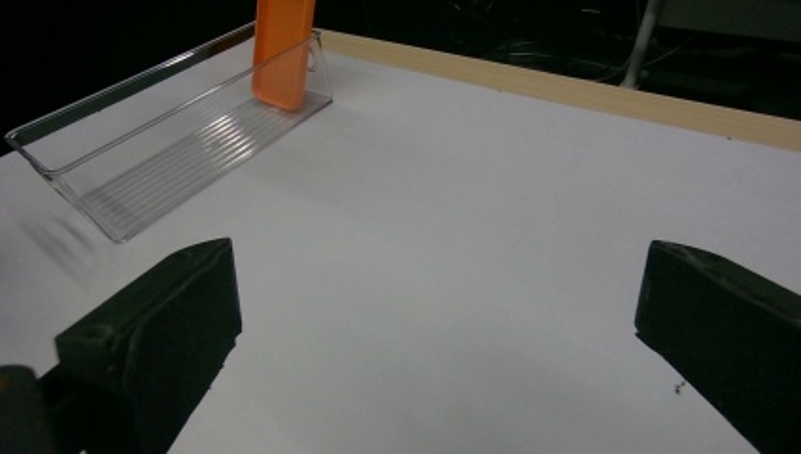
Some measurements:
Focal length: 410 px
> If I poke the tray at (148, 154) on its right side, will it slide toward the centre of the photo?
no
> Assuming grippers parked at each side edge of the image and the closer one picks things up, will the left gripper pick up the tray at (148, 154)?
yes
